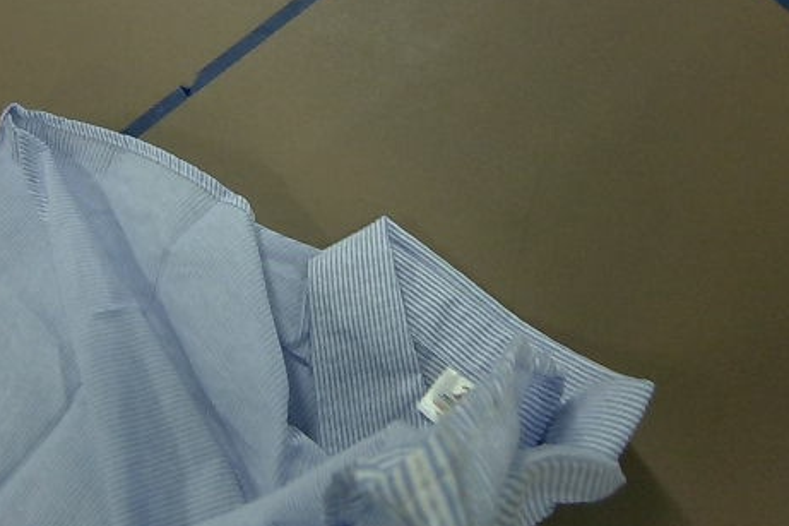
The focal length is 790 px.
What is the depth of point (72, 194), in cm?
42.5
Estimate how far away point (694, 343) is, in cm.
34.7
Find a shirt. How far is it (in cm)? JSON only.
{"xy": [98, 377], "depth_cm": 39.1}
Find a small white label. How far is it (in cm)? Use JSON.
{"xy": [452, 382], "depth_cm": 35.9}
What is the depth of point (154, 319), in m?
0.394
